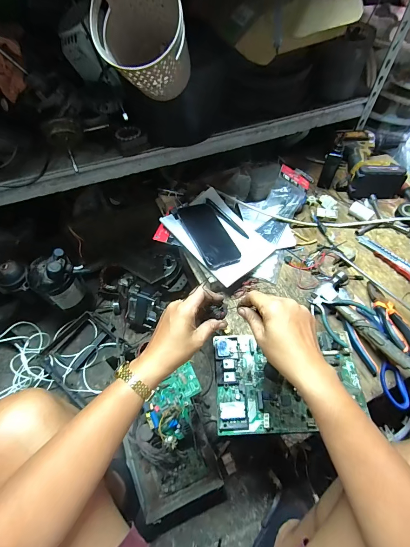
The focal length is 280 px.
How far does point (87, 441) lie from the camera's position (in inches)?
12.24

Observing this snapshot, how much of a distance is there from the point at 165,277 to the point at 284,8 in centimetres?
66.6

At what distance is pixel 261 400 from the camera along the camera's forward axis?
1.527 feet

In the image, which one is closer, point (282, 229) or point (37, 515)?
point (37, 515)

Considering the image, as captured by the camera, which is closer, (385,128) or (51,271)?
(51,271)

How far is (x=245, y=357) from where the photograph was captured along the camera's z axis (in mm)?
507

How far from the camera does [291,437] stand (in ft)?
1.46

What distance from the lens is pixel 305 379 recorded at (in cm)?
30.9

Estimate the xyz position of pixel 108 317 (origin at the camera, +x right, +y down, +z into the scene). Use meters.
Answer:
(-0.311, 0.144, 0.925)

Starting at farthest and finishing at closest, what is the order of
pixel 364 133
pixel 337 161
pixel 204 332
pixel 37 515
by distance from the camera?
pixel 364 133
pixel 337 161
pixel 204 332
pixel 37 515

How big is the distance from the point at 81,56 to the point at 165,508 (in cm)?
101.9

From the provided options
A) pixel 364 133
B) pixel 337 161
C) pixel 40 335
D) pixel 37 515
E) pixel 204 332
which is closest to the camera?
pixel 37 515

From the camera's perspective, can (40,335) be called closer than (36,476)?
No

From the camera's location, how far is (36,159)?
0.63 metres

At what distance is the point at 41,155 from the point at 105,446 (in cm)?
59.8

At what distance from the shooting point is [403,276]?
1.891 ft

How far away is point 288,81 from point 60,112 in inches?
20.95

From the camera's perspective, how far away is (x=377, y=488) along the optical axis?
10.29 inches

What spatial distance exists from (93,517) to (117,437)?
5.98 inches

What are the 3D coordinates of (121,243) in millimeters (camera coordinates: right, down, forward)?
(-257, -92, 879)

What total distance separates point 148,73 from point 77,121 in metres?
0.32

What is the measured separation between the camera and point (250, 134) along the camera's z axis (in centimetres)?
74.7

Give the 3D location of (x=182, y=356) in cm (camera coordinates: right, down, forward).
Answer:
(-2.9, 11.0, 37.2)
